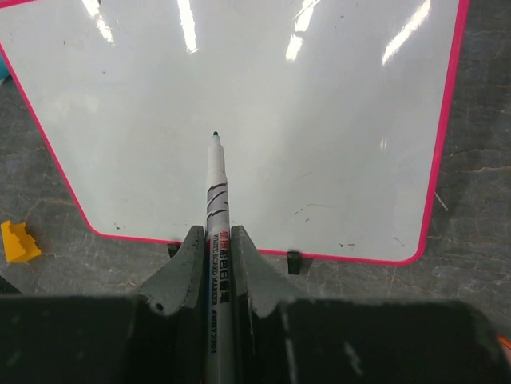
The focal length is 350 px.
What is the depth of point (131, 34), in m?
0.304
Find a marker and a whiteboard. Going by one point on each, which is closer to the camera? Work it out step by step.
Marker: at (219, 335), depth ≈ 9.3 cm
Whiteboard: at (315, 78), depth ≈ 27.6 cm
Comparison: 9.3 < 27.6
Closer to the camera: marker
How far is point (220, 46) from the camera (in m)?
0.285
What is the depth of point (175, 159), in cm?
37.1
